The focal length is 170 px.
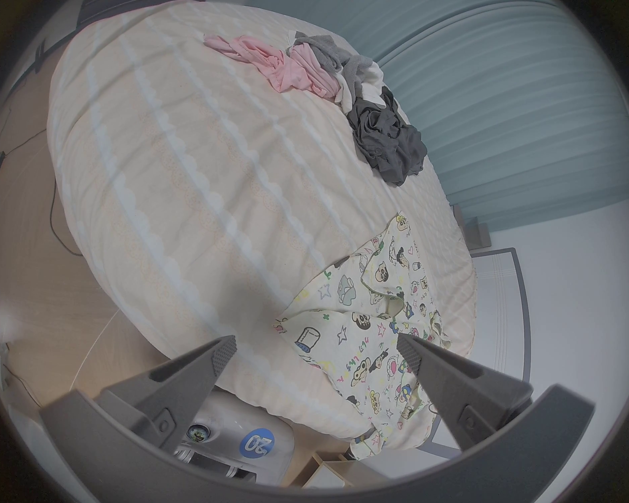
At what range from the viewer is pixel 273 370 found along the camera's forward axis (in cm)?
17.8

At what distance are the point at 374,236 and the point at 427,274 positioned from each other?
32.0cm

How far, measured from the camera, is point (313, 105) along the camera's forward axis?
303 millimetres

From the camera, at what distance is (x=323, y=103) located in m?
0.328

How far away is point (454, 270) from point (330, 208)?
793mm

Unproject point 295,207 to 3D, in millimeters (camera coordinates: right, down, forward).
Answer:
(-27, -61, 237)

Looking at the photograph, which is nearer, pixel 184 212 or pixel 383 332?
pixel 184 212

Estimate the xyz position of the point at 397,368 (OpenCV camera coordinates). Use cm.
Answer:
(18.8, 26.4, 32.0)

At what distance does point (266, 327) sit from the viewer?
0.183 metres

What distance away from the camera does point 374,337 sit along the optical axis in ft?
0.781

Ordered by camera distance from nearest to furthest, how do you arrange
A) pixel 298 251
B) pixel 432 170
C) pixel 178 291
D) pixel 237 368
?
1. pixel 178 291
2. pixel 237 368
3. pixel 298 251
4. pixel 432 170

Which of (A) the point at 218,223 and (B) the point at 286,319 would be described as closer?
(A) the point at 218,223

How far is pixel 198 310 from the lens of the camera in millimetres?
145

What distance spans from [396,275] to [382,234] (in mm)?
98

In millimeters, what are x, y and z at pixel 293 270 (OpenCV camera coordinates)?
(-27, 24, 217)

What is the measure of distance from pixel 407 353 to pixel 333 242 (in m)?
0.202

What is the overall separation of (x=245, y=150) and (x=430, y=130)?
152.1 centimetres

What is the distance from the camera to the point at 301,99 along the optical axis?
11.20 inches

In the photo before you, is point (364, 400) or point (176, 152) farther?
point (364, 400)

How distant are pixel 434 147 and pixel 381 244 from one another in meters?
1.399

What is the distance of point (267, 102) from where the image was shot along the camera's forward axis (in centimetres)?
23.3

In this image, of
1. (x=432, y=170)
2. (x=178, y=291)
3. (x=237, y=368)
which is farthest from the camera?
(x=432, y=170)

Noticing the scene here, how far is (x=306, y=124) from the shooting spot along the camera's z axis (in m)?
0.280
